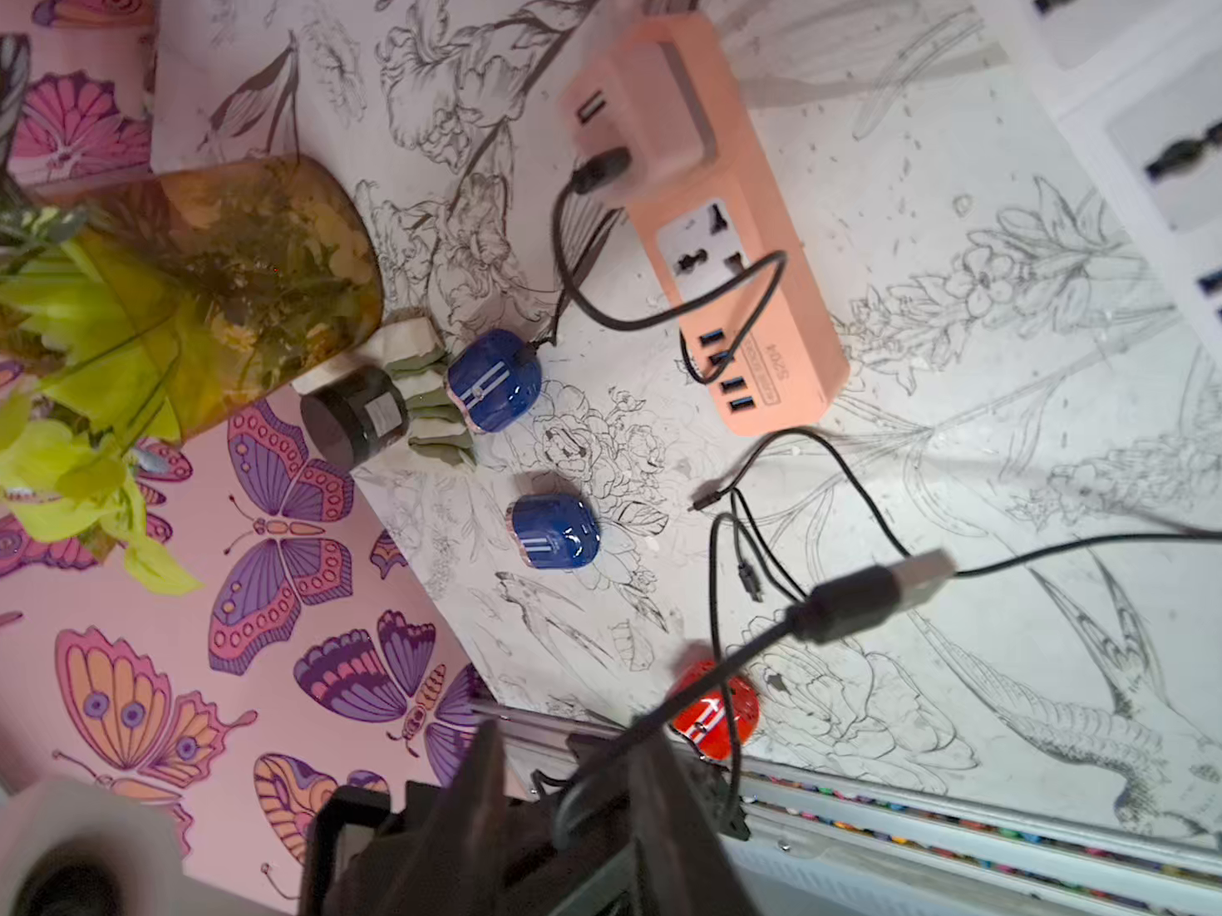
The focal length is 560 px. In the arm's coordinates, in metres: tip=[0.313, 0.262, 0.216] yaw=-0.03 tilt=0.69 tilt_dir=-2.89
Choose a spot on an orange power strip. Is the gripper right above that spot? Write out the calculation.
Orange power strip: pixel (654, 100)
Where the gripper would land: (891, 310)
Gap right in the image ≈ -0.078 m
Gap up in the image ≈ 0.070 m
Image right, in the arm's axes = (cos(yaw), sin(yaw)) = (cos(-0.03), sin(-0.03)) = (1.000, -0.030)
Image up, in the arm's axes = (-sin(yaw), cos(yaw)) = (0.030, 1.000)
Move = gap right * image right + gap up * image up = -0.078 * (1.000, -0.030) + 0.070 * (0.030, 1.000) = (-0.076, 0.072) m
Target = tip + move = (0.313, 0.262) + (-0.076, 0.072) = (0.237, 0.334) m
Distance to move = sqrt((-0.076)^2 + 0.072^2) = 0.105 m
Lined up (within 0.02 m)? 0.105 >= 0.02, so no
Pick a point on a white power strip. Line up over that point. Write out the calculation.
White power strip: pixel (1197, 56)
Where the gripper would land: (891, 310)
Gap right in the image ≈ 0.046 m
Gap up in the image ≈ 0.085 m
Image right, in the arm's axes = (cos(yaw), sin(yaw)) = (cos(-0.03), sin(-0.03)) = (1.000, -0.030)
Image up, in the arm's axes = (-sin(yaw), cos(yaw)) = (0.030, 1.000)
Move = gap right * image right + gap up * image up = 0.046 * (1.000, -0.030) + 0.085 * (0.030, 1.000) = (0.049, 0.084) m
Target = tip + move = (0.313, 0.262) + (0.049, 0.084) = (0.362, 0.346) m
Distance to move = sqrt(0.049^2 + 0.084^2) = 0.097 m
Lined up to begin with (within 0.02 m)? 0.097 >= 0.02, so no
